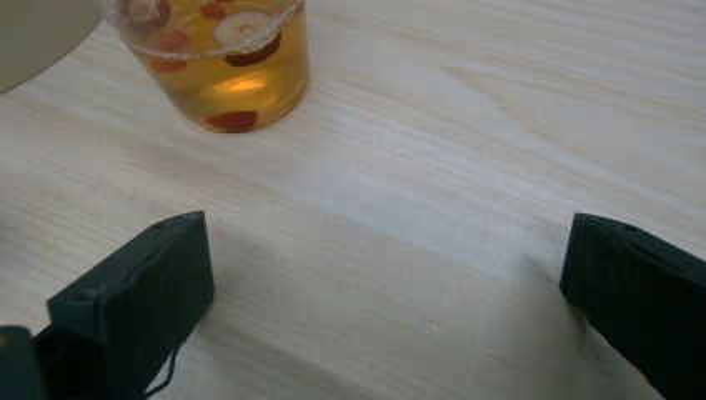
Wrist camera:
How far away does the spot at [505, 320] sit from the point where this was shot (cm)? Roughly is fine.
around 9 centimeters
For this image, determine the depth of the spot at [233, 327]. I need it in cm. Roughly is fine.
around 9 centimeters
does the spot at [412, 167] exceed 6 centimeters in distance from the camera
yes
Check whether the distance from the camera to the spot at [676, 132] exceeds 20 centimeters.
no
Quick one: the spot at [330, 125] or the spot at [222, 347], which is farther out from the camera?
the spot at [330, 125]
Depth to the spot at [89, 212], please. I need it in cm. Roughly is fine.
around 11 centimeters
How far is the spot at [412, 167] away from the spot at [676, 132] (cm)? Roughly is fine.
around 9 centimeters
